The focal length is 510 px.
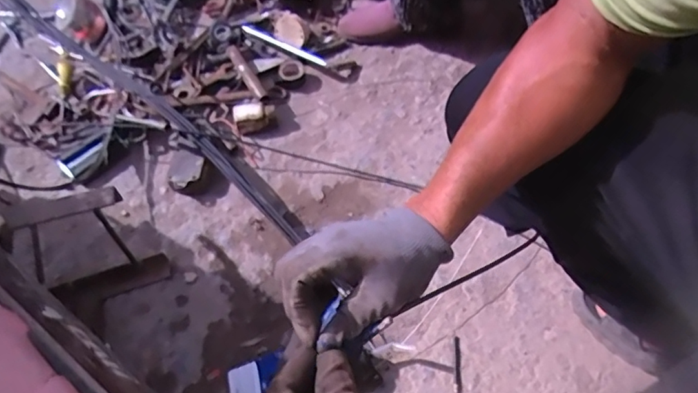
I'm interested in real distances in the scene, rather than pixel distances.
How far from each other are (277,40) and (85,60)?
0.379 meters

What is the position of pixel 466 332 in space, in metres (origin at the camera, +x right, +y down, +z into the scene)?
(0.161, 0.186, 0.693)

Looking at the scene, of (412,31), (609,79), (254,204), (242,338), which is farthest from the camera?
(412,31)

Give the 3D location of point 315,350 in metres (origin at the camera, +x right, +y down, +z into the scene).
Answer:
(-0.024, 0.110, 0.362)

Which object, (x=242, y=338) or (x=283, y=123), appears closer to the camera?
(x=242, y=338)

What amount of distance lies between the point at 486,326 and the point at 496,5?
28.57 inches

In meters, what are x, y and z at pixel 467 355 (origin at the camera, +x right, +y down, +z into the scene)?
(0.157, 0.210, 0.671)

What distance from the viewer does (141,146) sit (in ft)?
2.916

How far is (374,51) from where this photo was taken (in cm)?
102.3

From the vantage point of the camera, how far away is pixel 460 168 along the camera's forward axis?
407 mm

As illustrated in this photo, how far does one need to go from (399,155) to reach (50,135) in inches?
24.52

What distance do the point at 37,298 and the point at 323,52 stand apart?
76.7cm

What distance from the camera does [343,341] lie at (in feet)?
1.201

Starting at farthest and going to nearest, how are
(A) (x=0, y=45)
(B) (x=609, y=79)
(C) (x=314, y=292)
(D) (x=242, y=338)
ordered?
(A) (x=0, y=45) → (D) (x=242, y=338) → (B) (x=609, y=79) → (C) (x=314, y=292)

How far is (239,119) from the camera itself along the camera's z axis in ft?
2.885

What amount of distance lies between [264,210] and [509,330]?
39.9 cm

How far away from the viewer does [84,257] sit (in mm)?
785

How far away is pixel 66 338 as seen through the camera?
13.78 inches

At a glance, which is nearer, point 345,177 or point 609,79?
point 609,79

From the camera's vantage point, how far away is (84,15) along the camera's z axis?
3.418ft

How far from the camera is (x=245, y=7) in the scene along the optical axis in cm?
109.1

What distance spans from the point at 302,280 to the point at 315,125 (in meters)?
0.591

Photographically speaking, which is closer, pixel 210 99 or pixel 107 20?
pixel 210 99
